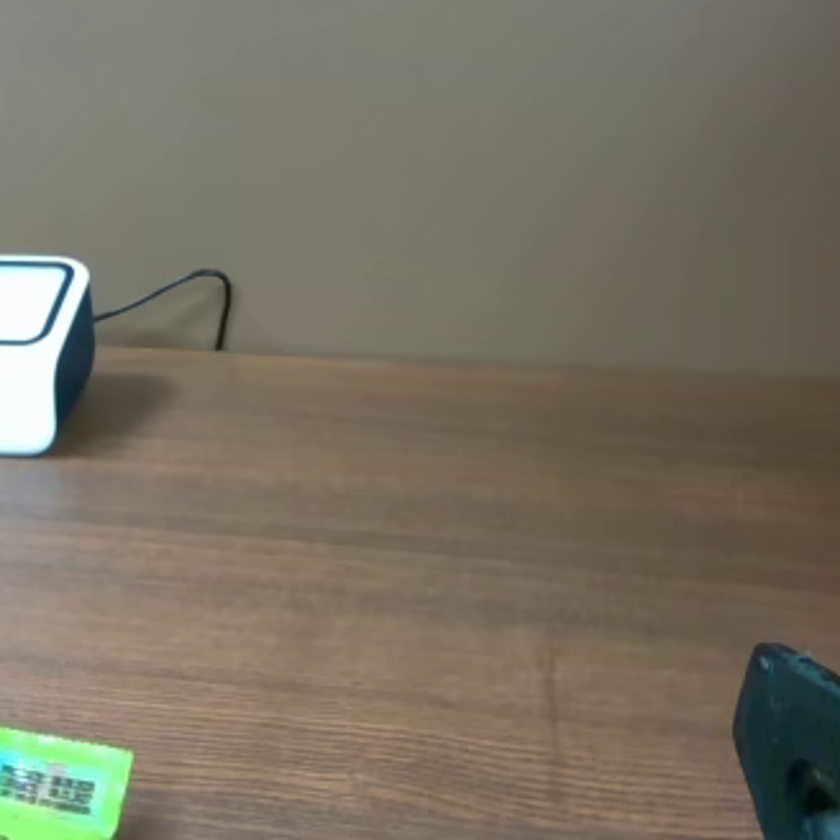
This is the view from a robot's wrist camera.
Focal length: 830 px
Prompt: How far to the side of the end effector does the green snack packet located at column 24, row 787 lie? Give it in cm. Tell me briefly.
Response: About 10.2 centimeters to the left.

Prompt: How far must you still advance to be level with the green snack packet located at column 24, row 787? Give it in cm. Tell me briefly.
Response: 11.4 centimeters.

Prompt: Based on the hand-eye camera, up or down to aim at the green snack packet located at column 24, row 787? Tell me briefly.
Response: Down, in the image.

